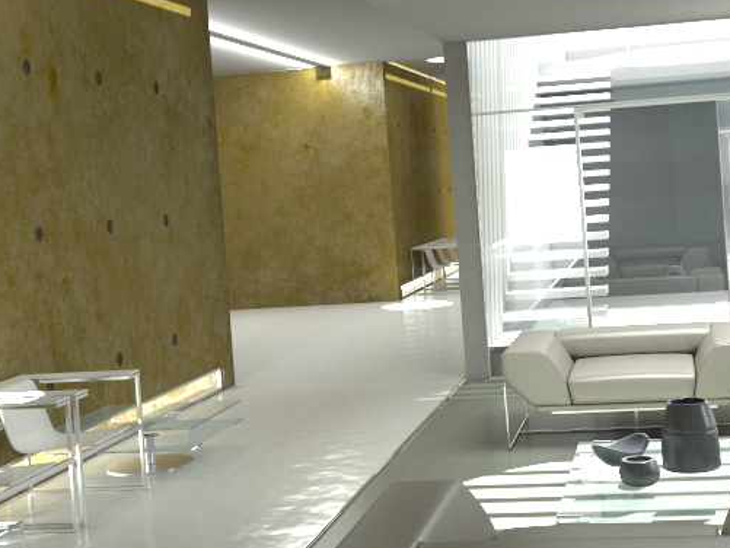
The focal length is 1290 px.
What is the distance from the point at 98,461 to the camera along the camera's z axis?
8.28 m

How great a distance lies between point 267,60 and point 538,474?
1054 centimetres

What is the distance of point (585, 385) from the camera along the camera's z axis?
7.43m

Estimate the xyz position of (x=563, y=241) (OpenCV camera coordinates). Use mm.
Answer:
(1566, -259, 10143)

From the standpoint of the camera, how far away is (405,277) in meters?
18.3

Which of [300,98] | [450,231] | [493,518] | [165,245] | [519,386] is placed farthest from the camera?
[450,231]

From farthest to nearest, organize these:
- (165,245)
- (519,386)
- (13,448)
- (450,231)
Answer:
(450,231), (165,245), (519,386), (13,448)

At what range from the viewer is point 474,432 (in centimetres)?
822

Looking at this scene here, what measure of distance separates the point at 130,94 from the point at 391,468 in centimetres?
353

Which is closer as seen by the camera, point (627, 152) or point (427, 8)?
point (427, 8)

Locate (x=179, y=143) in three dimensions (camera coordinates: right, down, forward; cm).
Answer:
(-144, -102, 1014)

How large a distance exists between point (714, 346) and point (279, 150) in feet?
37.4

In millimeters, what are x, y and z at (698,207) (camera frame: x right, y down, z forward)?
(2574, -509, 9836)

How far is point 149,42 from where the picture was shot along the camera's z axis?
379 inches

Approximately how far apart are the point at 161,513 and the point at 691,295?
4869mm

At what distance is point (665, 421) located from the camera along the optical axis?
5895mm

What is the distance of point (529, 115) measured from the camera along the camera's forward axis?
1011 centimetres

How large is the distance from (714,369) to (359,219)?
10.9 metres

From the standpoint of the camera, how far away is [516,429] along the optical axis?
8198mm

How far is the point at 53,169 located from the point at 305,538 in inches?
126

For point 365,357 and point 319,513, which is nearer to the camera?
point 319,513

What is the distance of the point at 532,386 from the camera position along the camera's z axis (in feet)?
24.6
